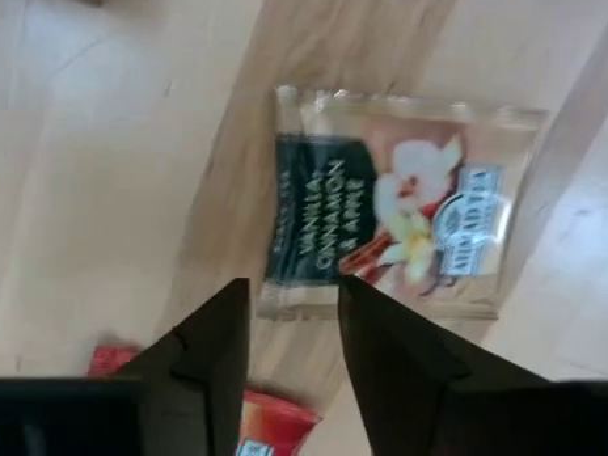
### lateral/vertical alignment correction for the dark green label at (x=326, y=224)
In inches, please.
0.4 to the right; 0.6 up

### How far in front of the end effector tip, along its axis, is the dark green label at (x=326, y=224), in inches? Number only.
0.6

